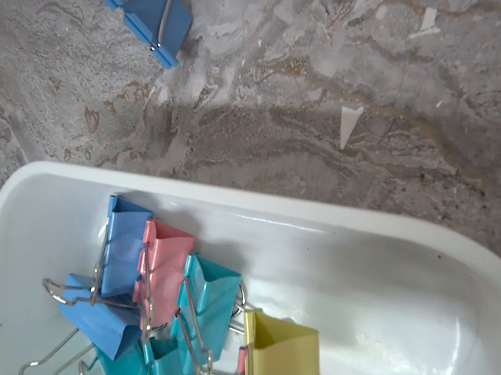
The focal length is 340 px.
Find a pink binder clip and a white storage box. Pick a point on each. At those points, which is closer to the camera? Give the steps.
Pink binder clip: pixel (167, 250), depth ≈ 18.3 cm
White storage box: pixel (439, 331), depth ≈ 15.1 cm
Comparison: 15.1 < 18.3
Answer: white storage box
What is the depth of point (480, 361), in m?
0.145
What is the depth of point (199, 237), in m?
0.198
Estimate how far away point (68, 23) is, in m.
0.231
